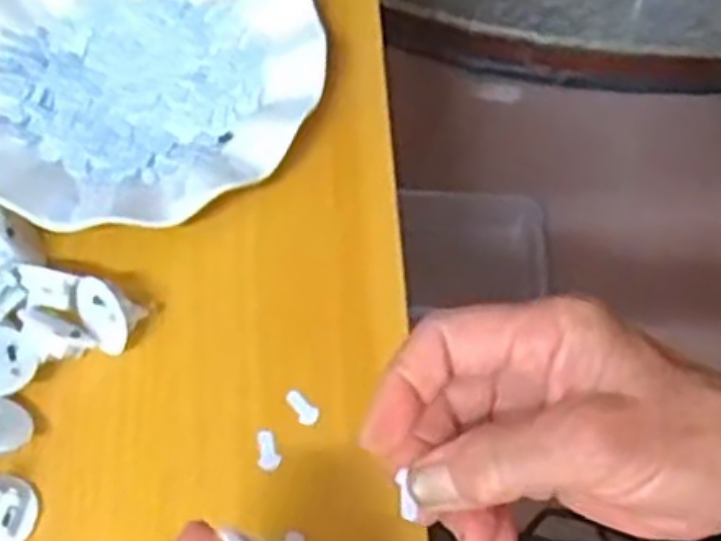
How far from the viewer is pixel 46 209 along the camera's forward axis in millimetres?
445

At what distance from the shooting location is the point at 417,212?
3.352ft

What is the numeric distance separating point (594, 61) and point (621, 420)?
941 millimetres

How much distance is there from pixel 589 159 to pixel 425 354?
84.3cm

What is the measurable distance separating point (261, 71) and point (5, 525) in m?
0.239

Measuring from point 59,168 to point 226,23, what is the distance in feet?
0.363

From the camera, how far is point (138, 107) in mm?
492

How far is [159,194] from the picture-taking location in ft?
1.486

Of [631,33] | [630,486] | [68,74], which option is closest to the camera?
[630,486]

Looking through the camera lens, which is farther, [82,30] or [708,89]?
[708,89]

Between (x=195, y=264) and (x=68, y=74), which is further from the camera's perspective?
(x=68, y=74)

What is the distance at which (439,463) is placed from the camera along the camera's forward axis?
1.009 feet

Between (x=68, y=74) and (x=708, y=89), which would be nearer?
(x=68, y=74)

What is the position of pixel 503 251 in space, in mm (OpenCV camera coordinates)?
(145, -17, 1022)

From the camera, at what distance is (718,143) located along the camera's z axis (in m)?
1.140

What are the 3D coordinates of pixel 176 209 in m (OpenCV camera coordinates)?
(-0.080, -0.025, 0.442)

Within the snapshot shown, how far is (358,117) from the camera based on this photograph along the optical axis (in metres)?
0.493

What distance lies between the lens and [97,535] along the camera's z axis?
0.389 m

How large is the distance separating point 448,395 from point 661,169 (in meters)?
0.856

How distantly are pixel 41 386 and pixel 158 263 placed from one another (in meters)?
0.076

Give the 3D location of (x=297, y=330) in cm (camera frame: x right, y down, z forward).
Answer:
(-2.8, 2.7, 43.9)

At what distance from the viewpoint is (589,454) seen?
288 mm

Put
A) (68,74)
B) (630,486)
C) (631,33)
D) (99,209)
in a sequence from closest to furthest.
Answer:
(630,486) < (99,209) < (68,74) < (631,33)
